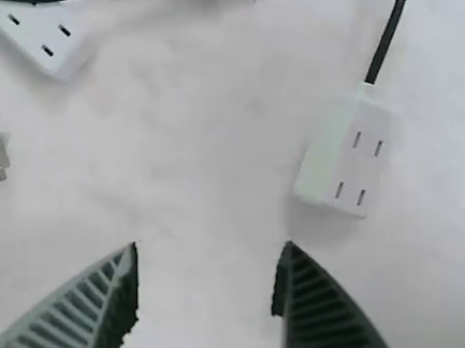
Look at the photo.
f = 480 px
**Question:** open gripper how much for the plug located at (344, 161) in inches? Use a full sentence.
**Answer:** The true width of the plug located at (344, 161) is 1.3 inches.

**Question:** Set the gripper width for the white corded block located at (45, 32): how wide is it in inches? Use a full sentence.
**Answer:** Width-wise, the white corded block located at (45, 32) comes in at 1.1 inches.

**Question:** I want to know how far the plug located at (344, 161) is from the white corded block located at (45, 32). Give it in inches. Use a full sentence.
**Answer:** From the plug located at (344, 161) to the white corded block located at (45, 32) it is 5.8 inches.

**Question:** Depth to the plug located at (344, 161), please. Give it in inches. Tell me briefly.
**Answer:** The plug located at (344, 161) sits 8.8 inches from the camera.

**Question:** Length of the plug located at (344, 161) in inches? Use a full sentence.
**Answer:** The object referred to as the plug located at (344, 161) is roughly 2.3 inches long.

